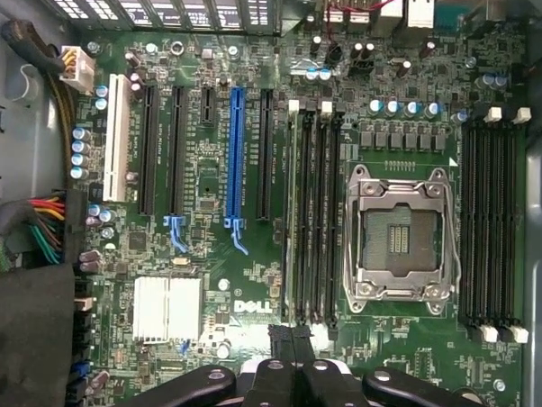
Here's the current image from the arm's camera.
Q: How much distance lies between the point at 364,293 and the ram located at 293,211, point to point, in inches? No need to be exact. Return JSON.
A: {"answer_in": 3}
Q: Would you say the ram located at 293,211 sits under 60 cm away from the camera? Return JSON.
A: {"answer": true}
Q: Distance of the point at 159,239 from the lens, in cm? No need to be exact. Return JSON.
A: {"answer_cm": 25}
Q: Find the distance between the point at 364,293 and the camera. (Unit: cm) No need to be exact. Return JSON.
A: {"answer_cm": 24}
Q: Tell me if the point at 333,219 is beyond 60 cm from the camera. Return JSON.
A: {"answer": false}
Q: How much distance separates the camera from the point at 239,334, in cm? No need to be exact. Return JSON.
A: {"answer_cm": 25}
